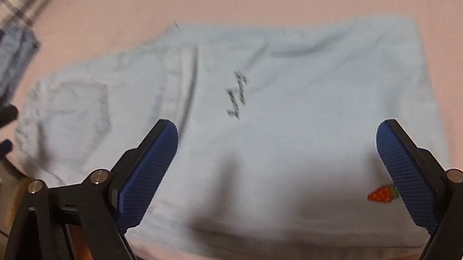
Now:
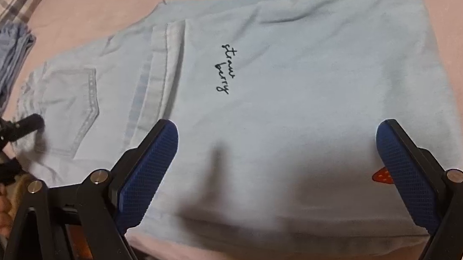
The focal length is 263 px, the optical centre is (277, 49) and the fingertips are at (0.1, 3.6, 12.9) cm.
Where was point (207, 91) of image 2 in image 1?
[219, 114]
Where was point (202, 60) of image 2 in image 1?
[215, 85]
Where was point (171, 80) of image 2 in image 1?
[184, 102]
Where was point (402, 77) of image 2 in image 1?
[398, 108]
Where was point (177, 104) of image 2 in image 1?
[190, 125]
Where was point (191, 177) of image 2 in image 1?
[203, 191]
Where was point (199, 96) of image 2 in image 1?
[211, 118]
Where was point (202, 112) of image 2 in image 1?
[214, 133]
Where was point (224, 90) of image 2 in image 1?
[235, 114]
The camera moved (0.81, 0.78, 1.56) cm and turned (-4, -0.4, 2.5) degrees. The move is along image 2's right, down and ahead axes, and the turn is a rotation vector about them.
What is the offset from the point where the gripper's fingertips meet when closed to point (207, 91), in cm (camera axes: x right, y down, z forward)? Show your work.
In image 1: (219, 114)
Lens distortion: small
Without the rotation = (219, 114) rotated by (4, 0.4, -2.5) degrees = (224, 97)
Disparity in x = 224 − 207 = 17 px
Pixels from centre = 224 − 277 = -53 px
Depth = (focal length × move right − pixels from centre × move ahead) ÷ disparity = (263 × 0.81 − (-53) × 1.56) ÷ 17 = (213.03 − (-82.68)) ÷ 17 = 295.71 ÷ 17 = 17.4 cm
Right of the camera ≈ -4.8 cm
Down from the camera ≈ 2.9 cm
From the fingertips = (right, down, depth) − fingertips = (-4.8, 2.9, 17.4) − (0.1, 3.6, 12.9) = (-4.9, -0.7, 4.5) cm
Is that point where the fingertips would close? no
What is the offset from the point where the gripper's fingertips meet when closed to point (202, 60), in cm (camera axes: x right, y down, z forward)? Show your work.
In image 1: (215, 85)
Lens distortion: small
Without the rotation = (215, 85) rotated by (4, 0.4, -2.5) degrees = (219, 69)
Disparity in x = 219 − 202 = 17 px
Pixels from centre = 219 − 277 = -58 px
Depth = (focal length × move right − pixels from centre × move ahead) ÷ disparity = (263 × 0.81 − (-58) × 1.56) ÷ 17 = (213.03 − (-90.48)) ÷ 17 = 303.51 ÷ 17 = 17.9 cm
Right of the camera ≈ -5.3 cm
Down from the camera ≈ 0.8 cm
From the fingertips = (right, down, depth) − fingertips = (-5.3, 0.8, 17.9) − (0.1, 3.6, 12.9) = (-5.4, -2.8, 5.0) cm
Is that point where the fingertips would close? no
